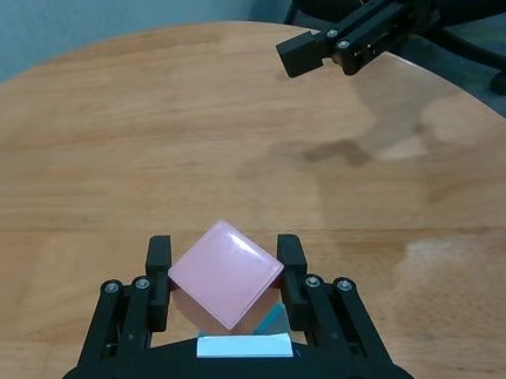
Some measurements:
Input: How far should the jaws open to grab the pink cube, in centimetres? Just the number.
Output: 3.6
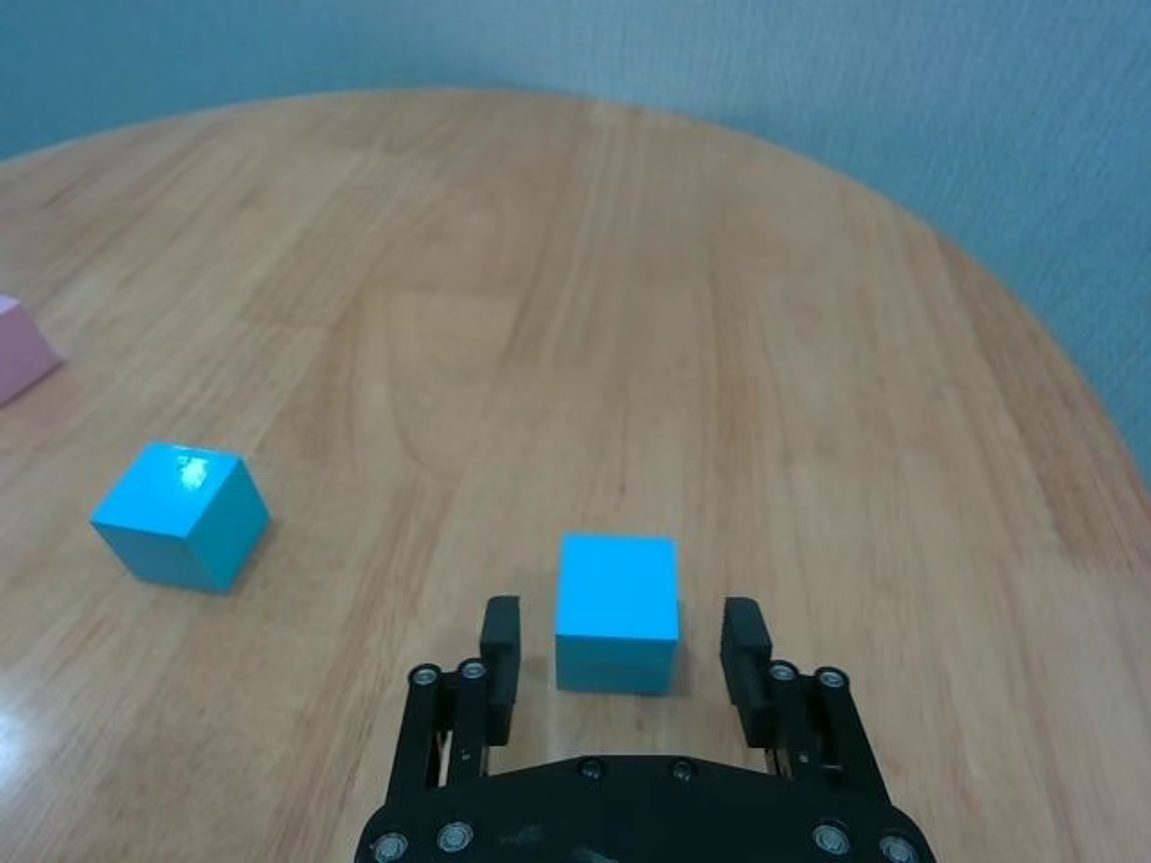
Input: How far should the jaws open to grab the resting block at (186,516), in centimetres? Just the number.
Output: 4.2
